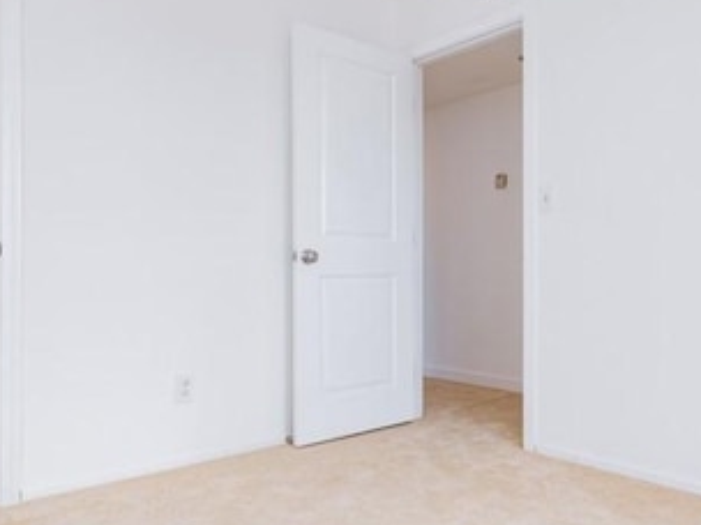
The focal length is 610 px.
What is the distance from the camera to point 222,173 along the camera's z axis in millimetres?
2766

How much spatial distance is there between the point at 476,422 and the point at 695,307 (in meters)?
1.46

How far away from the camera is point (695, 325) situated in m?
2.13

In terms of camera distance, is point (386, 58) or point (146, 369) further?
point (386, 58)

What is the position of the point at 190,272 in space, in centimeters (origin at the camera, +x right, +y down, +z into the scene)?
(-67, 5, 265)

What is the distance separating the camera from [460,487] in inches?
87.9

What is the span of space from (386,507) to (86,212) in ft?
5.06

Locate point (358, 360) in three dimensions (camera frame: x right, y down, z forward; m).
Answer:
(0.05, 0.49, 3.04)

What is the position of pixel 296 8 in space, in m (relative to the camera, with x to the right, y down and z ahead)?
(-0.25, -1.25, 3.05)

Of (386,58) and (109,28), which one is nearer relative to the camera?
(109,28)

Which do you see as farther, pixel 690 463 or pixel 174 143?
pixel 174 143

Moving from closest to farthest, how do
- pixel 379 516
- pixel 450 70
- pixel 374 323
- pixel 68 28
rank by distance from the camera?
pixel 379 516 < pixel 68 28 < pixel 374 323 < pixel 450 70

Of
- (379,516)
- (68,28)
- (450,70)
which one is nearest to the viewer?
(379,516)

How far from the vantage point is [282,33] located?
299 centimetres

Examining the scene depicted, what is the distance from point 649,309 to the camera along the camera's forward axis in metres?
2.26

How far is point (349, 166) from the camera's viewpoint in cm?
303

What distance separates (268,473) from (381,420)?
810 millimetres

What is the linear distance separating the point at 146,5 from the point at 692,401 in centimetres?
262

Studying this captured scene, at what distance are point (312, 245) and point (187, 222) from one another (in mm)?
566

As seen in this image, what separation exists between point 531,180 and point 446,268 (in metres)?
2.35

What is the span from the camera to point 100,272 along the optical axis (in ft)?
7.93

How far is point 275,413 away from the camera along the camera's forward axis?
2.90 m

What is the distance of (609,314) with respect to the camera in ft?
7.86
